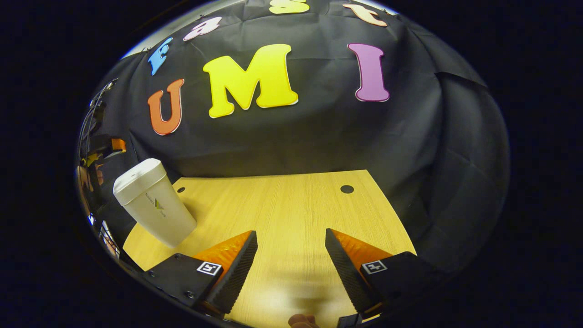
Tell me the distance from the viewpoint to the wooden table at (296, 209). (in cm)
About 46.8 centimeters from the camera.
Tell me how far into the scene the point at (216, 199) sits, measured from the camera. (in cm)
Estimated at 53.8 centimeters.
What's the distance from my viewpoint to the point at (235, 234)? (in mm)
I'd estimate 380 millimeters.
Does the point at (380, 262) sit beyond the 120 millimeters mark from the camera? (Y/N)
N
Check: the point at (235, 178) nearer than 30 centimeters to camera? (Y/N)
N
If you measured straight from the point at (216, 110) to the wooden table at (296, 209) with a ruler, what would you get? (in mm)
Roughly 524 millimeters in a straight line.
